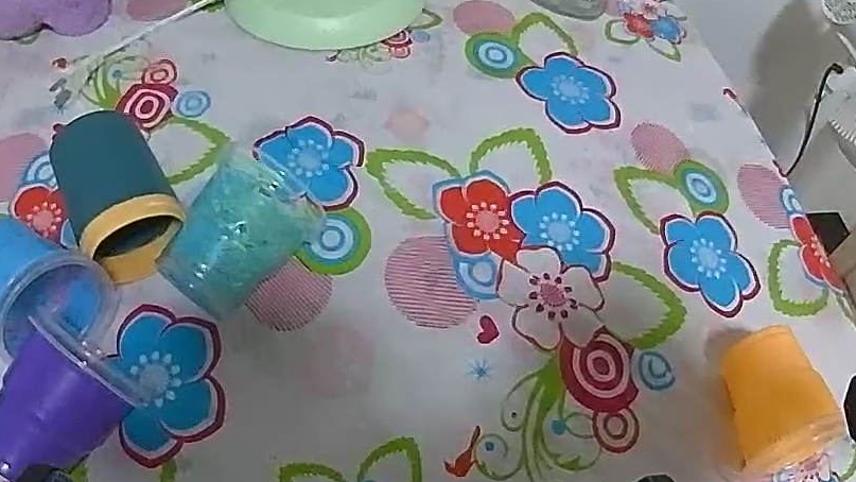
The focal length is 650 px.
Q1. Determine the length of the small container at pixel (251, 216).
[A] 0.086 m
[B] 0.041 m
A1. [A] 0.086 m

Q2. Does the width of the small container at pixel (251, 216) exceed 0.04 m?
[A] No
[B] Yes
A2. [B] Yes

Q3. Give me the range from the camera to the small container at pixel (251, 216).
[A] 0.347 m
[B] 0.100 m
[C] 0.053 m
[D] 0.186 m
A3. [A] 0.347 m

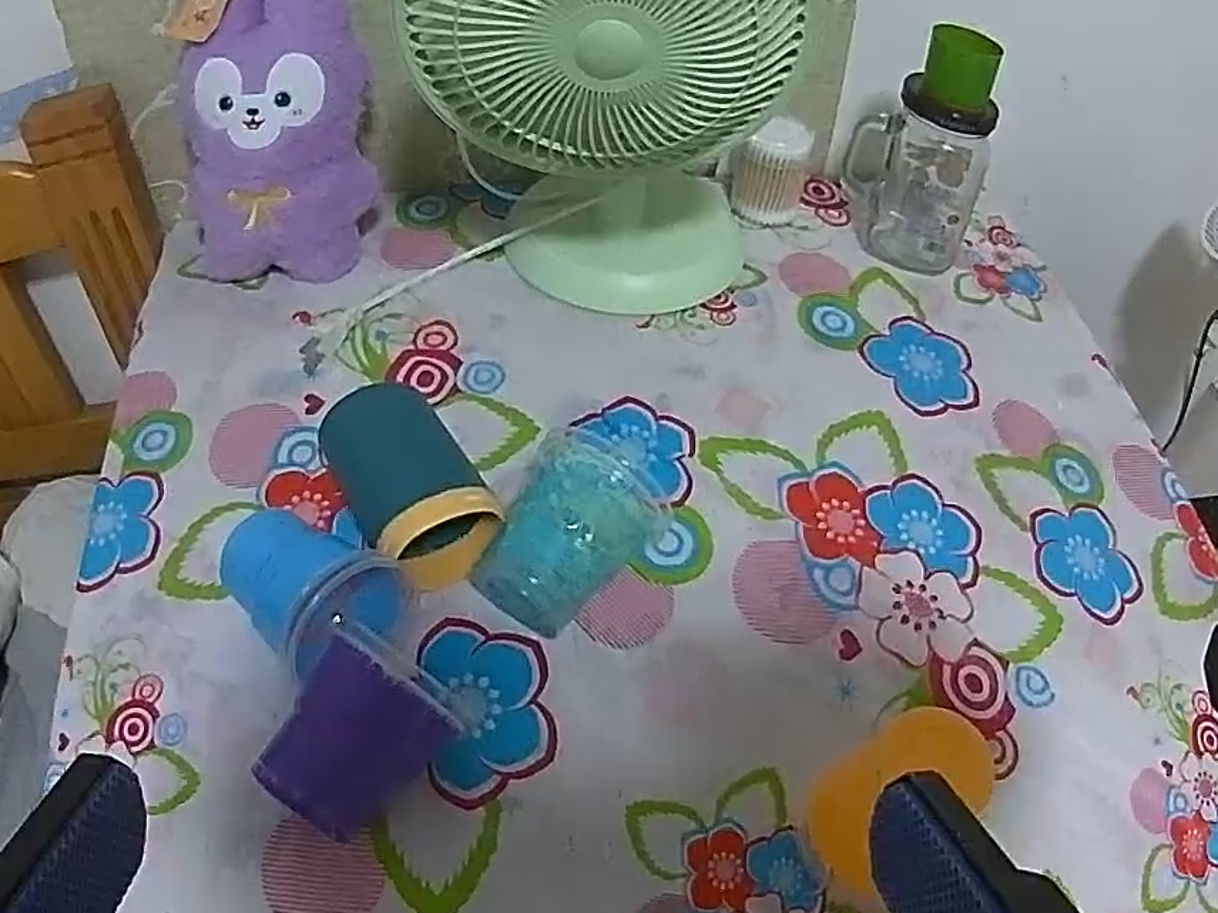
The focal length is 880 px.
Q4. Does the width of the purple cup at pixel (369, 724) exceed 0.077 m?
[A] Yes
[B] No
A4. [B] No

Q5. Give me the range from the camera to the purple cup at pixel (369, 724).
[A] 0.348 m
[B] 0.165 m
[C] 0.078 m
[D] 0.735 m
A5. [A] 0.348 m

